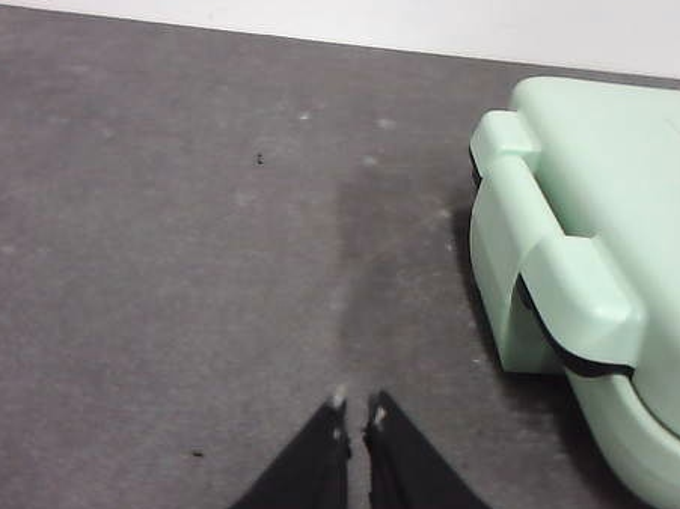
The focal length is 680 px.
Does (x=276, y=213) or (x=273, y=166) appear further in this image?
(x=273, y=166)

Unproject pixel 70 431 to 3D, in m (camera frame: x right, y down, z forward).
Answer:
(-0.100, 0.066, 0.259)

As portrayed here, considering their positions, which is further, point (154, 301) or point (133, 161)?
point (133, 161)

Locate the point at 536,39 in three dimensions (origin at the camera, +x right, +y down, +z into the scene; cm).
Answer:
(20.1, -22.1, 69.8)

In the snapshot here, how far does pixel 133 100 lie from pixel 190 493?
13.94 inches

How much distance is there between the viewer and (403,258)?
0.38 metres

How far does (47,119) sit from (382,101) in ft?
0.84

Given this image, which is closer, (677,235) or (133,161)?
(677,235)

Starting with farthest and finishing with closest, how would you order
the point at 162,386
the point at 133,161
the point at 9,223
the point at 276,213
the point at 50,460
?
1. the point at 133,161
2. the point at 276,213
3. the point at 9,223
4. the point at 162,386
5. the point at 50,460

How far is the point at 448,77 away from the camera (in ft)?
2.09

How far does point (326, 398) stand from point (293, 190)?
0.18 m

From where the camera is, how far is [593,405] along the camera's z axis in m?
0.25

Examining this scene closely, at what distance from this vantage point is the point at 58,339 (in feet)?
0.98

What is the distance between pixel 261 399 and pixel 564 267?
0.428 feet

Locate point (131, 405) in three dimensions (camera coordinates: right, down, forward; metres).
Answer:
(-0.081, 0.059, 0.271)

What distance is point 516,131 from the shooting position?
34.1 centimetres

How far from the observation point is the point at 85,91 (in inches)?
20.49

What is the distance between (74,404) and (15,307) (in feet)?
0.23

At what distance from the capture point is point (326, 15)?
0.68 meters

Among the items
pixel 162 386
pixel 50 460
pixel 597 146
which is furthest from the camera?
pixel 597 146

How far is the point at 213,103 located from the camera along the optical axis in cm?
53.0

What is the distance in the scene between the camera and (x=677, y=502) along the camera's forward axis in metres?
0.22

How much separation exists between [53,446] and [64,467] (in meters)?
0.01
